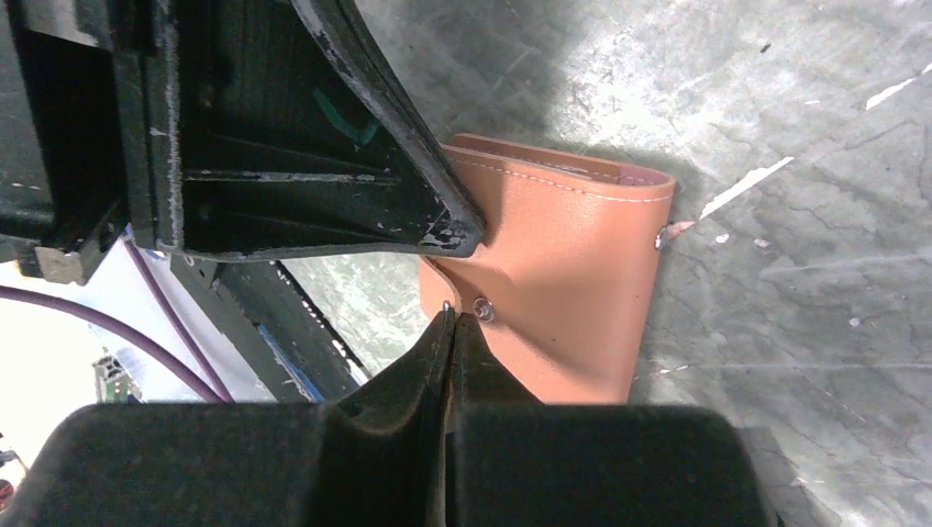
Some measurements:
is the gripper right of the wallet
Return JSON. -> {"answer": false}
